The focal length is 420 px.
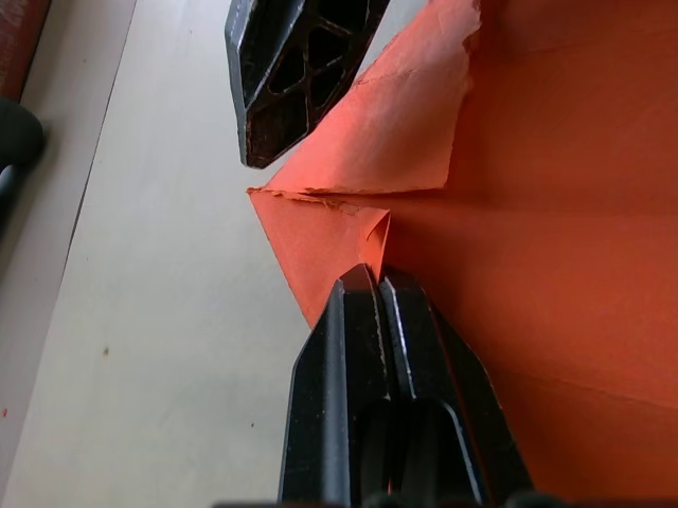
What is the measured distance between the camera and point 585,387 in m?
0.073

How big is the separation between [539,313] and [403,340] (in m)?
0.032

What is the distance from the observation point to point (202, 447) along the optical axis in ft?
0.442

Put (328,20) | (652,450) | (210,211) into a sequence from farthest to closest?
(210,211) > (328,20) > (652,450)

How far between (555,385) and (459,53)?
3.11 inches

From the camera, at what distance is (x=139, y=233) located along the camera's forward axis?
186 millimetres

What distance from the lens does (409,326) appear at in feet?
0.223

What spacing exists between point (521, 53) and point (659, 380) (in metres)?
0.074

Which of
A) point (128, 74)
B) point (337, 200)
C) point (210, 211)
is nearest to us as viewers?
point (337, 200)

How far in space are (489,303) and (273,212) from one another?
7.2 centimetres

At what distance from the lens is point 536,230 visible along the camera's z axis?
0.083 meters

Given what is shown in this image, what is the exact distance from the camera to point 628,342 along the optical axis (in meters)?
0.071

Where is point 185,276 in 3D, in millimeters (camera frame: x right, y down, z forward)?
(-59, 9, 161)

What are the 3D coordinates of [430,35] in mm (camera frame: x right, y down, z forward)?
(24, -58, 111)

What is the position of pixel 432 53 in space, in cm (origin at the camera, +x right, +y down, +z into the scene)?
(2.4, -5.2, 10.8)

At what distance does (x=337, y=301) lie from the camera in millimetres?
75

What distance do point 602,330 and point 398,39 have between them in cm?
9.6

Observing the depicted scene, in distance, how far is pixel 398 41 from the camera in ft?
0.400

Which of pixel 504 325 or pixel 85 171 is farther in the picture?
pixel 85 171

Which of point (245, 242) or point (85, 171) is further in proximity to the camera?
point (85, 171)

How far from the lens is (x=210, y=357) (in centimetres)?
14.3

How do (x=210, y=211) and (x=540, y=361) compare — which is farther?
(x=210, y=211)
